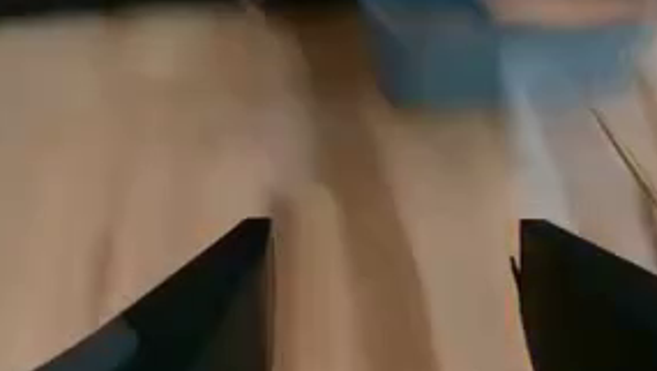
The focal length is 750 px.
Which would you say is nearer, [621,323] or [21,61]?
[621,323]

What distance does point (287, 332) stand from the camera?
15.91 inches

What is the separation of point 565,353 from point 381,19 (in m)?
0.40

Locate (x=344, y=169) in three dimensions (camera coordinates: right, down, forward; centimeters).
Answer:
(1.1, -1.1, 48.5)

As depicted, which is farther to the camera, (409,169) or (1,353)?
(409,169)

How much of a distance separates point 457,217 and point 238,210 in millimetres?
134

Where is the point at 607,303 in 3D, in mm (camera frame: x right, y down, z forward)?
(29, 12, 78)

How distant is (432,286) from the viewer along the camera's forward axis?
41.9 centimetres

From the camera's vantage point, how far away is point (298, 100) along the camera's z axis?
1.754 feet

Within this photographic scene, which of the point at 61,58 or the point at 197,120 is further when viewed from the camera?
the point at 61,58

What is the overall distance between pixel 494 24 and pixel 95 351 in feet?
1.36

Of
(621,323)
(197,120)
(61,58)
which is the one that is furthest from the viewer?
(61,58)

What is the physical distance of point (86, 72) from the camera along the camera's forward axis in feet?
1.86

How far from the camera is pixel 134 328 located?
72 mm

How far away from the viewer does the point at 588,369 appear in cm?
8.4

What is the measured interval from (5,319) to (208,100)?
20.3 cm

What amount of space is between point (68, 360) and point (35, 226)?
42.8 cm

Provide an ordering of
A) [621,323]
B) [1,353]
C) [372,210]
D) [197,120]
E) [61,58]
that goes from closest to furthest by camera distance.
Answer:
[621,323]
[1,353]
[372,210]
[197,120]
[61,58]

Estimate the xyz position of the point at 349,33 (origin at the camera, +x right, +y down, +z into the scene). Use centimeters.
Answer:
(1.7, -12.2, 58.7)

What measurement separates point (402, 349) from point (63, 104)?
31.1 centimetres

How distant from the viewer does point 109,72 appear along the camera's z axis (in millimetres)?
567

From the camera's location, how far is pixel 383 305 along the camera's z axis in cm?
41.4

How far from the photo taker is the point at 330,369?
0.39 metres
